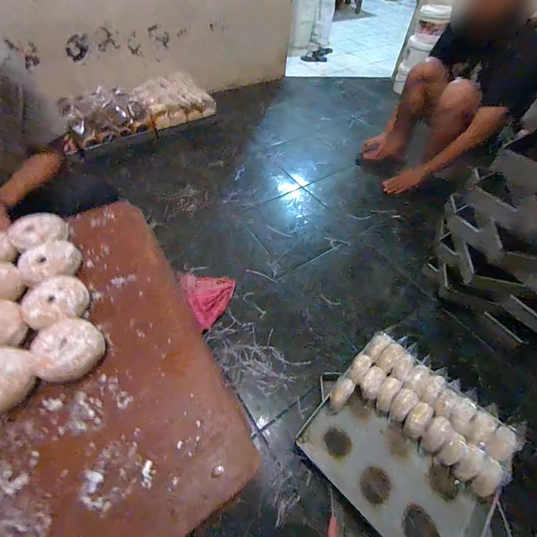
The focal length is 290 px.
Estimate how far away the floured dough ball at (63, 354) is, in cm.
40.5
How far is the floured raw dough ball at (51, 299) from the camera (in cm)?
44.9
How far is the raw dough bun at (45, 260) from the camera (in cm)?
48.8
